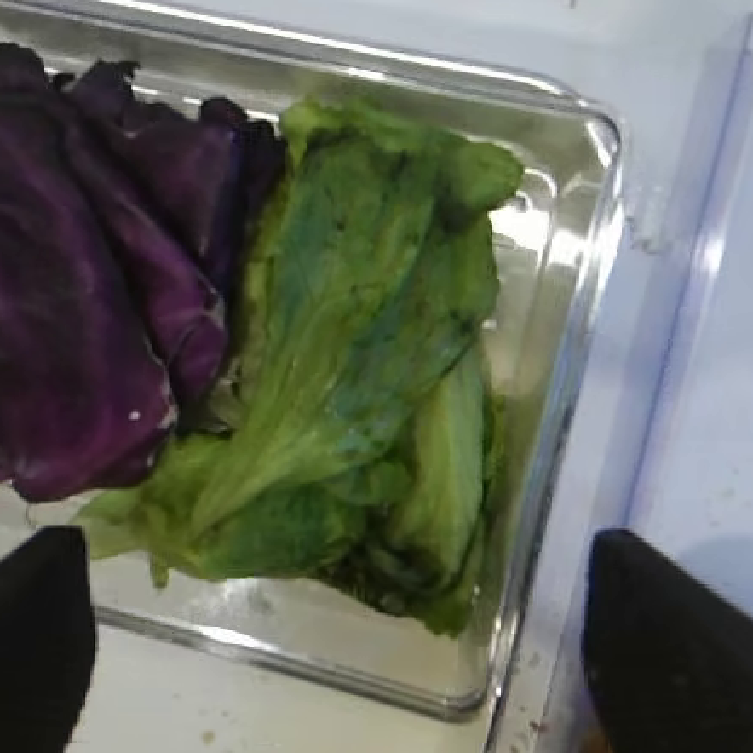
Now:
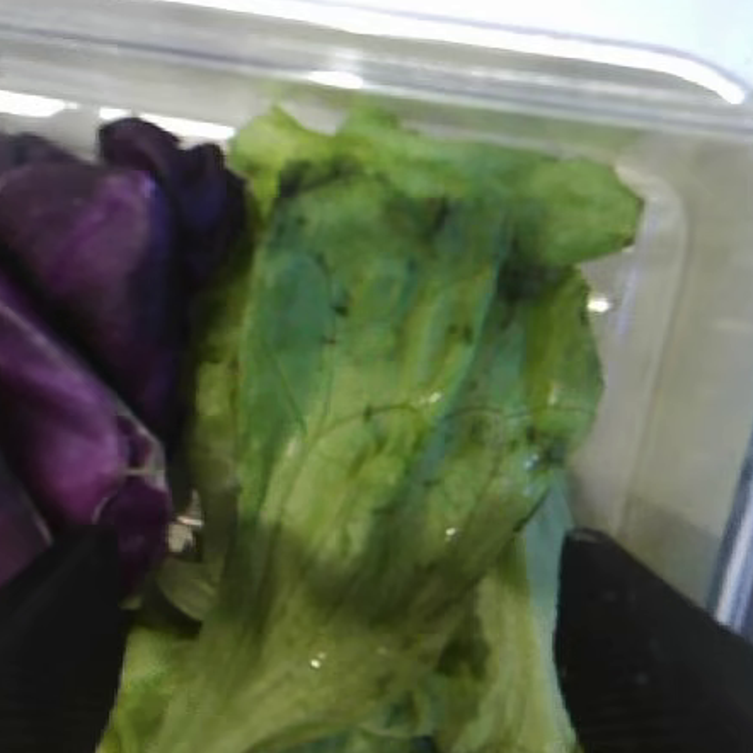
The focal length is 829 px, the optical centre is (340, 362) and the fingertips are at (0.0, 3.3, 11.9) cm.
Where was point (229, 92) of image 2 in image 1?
[277, 94]
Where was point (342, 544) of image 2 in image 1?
[331, 365]
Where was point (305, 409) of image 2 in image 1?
[314, 287]
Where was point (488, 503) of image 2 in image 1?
[424, 352]
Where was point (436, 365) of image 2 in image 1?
[396, 259]
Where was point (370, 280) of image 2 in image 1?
[358, 206]
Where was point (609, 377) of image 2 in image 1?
[502, 284]
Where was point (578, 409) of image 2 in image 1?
[484, 297]
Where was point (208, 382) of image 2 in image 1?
[252, 275]
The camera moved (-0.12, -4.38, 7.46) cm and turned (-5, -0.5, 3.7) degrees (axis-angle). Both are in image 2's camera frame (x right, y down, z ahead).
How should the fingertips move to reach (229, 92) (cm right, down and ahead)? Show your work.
In image 1: (277, 94)
Lens distortion: small
Without the rotation = (277, 94) rotated by (5, 0.5, -3.7) degrees = (262, 16)
Disparity in y = 16 - 92 = -76 px
Pixels from centre = 16 - 362 = -346 px
Depth = (focal length * move down - pixels from centre * move ahead) / disparity = (829 * (-4.38) - (-346) * 7.46) / (-76) = (-3631.02 - (-2581.16)) / (-76) = -1049.86 / (-76) = 13.8 cm
Right of the camera = (x - centre x) * depth / focal length = (229 - 340) * 13.8 / 829 = -1.8 cm
Down from the camera = (y - centre y) * depth / focal length = (92 - 362) * 13.8 / 829 = -4.5 cm
Offset = (right, down, depth) - fingertips = (-1.8, -4.5, 13.8) - (0.0, 3.3, 11.9) = (-1.8, -7.8, 1.9) cm
If I closed now, would that point be between the fingertips? no
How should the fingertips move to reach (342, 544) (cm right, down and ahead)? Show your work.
In image 1: (331, 365)
Lens distortion: small
Without the rotation = (331, 365) rotated by (5, 0.5, -3.7) degrees = (336, 293)
Disparity in y = 293 - 544 = -251 px
Pixels from centre = 293 - 362 = -69 px
Depth = (focal length * move down - pixels from centre * move ahead) / disparity = (829 * (-4.38) - (-69) * 7.46) / (-251) = (-3631.02 - (-514.74)) / (-251) = -3116.28 / (-251) = 12.4 cm
Right of the camera = (x - centre x) * depth / focal length = (342 - 340) * 12.4 / 829 = 0.0 cm
Down from the camera = (y - centre y) * depth / focal length = (544 - 362) * 12.4 / 829 = 2.7 cm
Offset = (right, down, depth) - fingertips = (0.0, 2.7, 12.4) - (0.0, 3.3, 11.9) = (0.0, -0.6, 0.5) cm
If I closed now, would that point be between the fingertips? maybe
